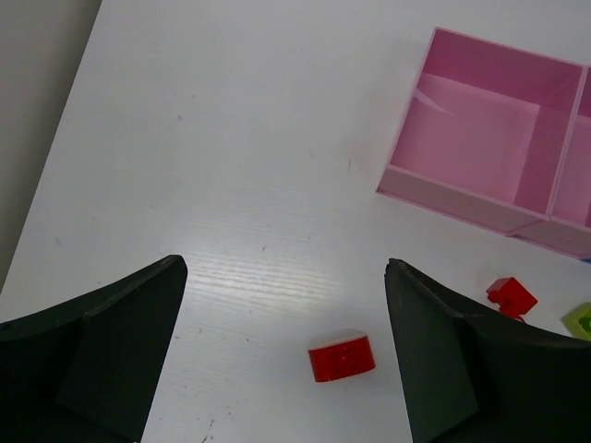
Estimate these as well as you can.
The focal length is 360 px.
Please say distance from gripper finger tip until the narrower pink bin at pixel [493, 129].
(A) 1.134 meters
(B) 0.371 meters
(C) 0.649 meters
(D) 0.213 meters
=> B
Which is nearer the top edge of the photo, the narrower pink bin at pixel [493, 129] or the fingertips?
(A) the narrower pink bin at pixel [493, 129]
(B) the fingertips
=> A
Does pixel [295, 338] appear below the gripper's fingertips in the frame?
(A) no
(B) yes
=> B
